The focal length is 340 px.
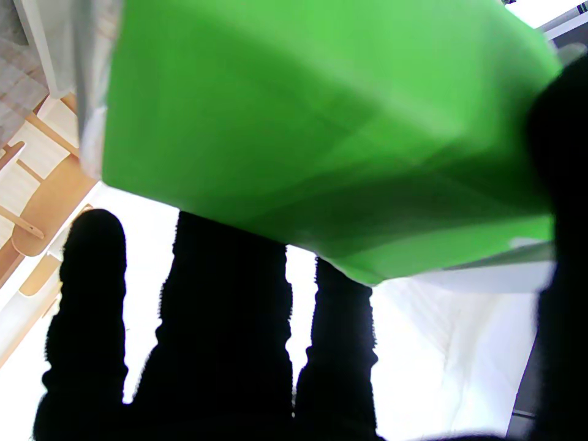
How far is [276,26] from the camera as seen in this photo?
49mm

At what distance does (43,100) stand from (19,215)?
0.161m

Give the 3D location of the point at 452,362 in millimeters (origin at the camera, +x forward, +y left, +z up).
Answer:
(708, -311, -283)

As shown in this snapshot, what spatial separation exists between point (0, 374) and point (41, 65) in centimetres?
38.8

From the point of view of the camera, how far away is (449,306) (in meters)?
0.712

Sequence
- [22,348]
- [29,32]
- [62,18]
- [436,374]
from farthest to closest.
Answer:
[436,374], [22,348], [62,18], [29,32]

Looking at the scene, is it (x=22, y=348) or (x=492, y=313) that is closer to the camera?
(x=22, y=348)

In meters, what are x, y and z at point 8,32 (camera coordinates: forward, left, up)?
(0.247, 0.238, 0.158)

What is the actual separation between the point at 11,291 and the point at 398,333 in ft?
2.016

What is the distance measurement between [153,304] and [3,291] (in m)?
0.193

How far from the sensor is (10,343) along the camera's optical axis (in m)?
0.384

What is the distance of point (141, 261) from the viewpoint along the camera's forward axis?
0.440m

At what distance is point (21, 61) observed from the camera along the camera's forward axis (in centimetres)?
29.4

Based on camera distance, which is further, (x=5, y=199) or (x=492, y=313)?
(x=492, y=313)

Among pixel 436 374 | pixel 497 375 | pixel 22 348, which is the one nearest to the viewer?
pixel 22 348

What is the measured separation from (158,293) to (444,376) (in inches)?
22.65

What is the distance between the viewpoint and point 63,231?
1.349 ft

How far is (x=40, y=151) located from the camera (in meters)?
0.411

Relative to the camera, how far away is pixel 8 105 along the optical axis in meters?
0.334

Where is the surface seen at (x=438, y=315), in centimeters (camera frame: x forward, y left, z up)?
(69.3, -27.7, -18.4)

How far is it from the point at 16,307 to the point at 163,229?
21.5cm

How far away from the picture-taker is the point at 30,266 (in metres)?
0.397
